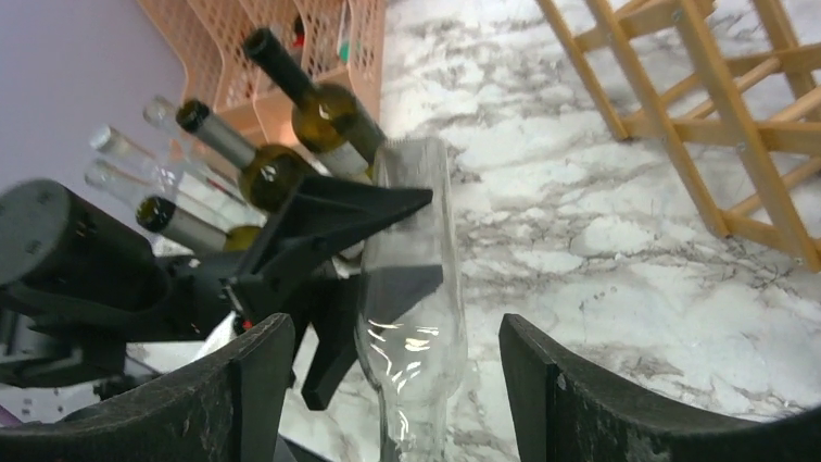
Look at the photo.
Query: If this photo were rotated a quarter turn clockwise, which part would the rack @ column 800, row 130 end up in, top or bottom?
Result: Bottom
Query: If I nudge the wine bottle @ column 273, row 167 horizontally to increase its separation from the gripper, does it move left or right?
Result: Left
Query: In an image editor, if I drag the wine bottle @ column 273, row 167 horizontally until it overlaps the gripper, which direction, left or right, do I drag?
Result: Right
